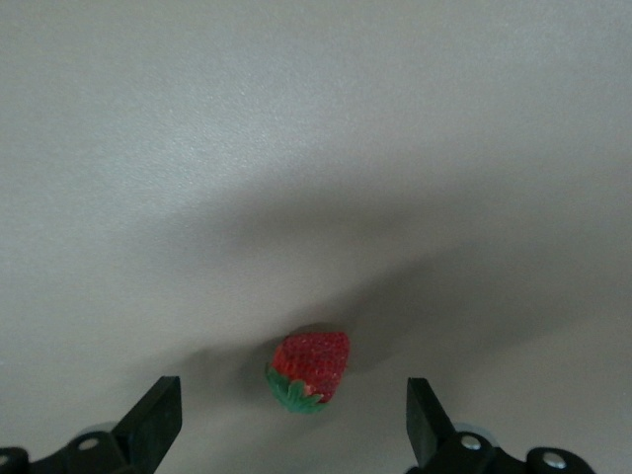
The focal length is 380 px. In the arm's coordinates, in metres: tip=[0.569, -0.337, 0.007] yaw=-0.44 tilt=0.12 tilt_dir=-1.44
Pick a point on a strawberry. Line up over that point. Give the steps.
Strawberry: pixel (303, 374)
Going straight down, the gripper lands at: (295, 385)
Offset right in the image ≈ 0.004 m
Offset up in the image ≈ 0.010 m
Image right, in the arm's axes = (cos(yaw), sin(yaw)) = (cos(-0.44), sin(-0.44)) = (0.905, -0.426)
Image up, in the arm's axes = (-sin(yaw), cos(yaw)) = (0.426, 0.905)
Move = offset right × image right + offset up × image up = 0.004 × (0.905, -0.426) + 0.010 × (0.426, 0.905) = (0.008, 0.007) m
New position = tip + move = (0.569, -0.337) + (0.008, 0.007) = (0.577, -0.330) m
Length of the move = √(0.008² + 0.007²) = 0.011 m
Lined up already (within 0.02 m)? 0.011 < 0.02, so yes
